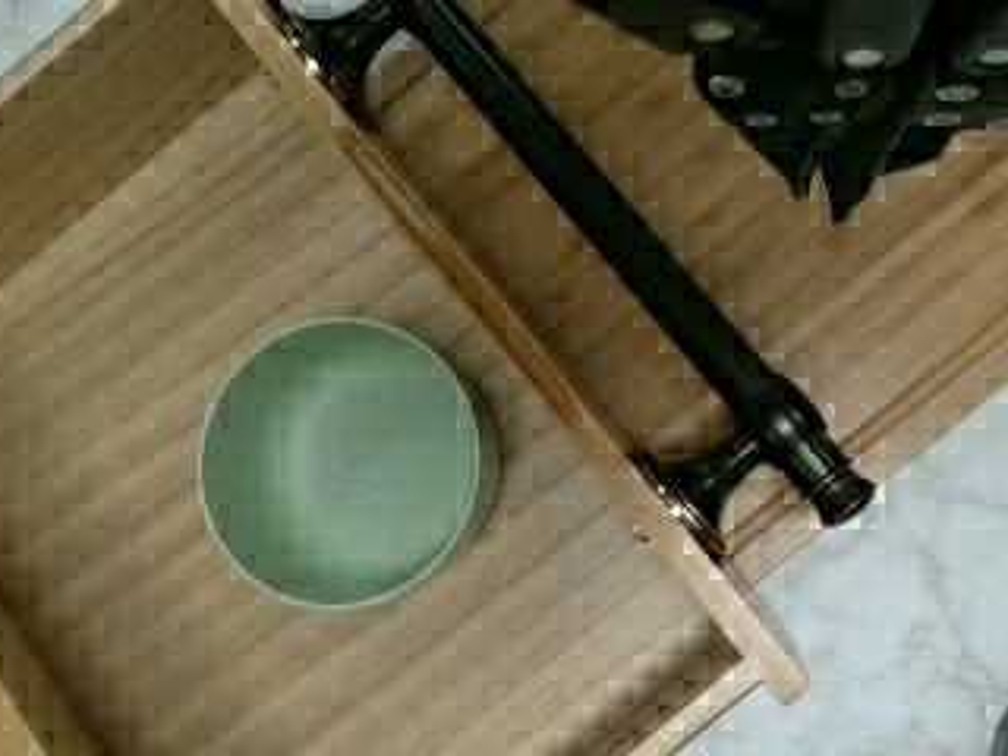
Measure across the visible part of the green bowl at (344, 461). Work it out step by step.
Physical span ≈ 11.5 cm
Edges: (256, 350), (431, 569)
Apparent span = sqrt((431 - 256)^2 + (569 - 350)^2) = 280 px
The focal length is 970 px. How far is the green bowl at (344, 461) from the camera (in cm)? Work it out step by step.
Depth = focal length * physical span / apparent span = 970 * 11.5 / 280 = 39.8 cm
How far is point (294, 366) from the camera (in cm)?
40.6
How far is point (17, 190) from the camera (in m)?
0.413
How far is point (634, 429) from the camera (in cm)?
42.8
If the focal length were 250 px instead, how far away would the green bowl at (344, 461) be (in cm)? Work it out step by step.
Depth = focal length * physical span / apparent span = 250 * 11.5 / 280 = 10.3 cm
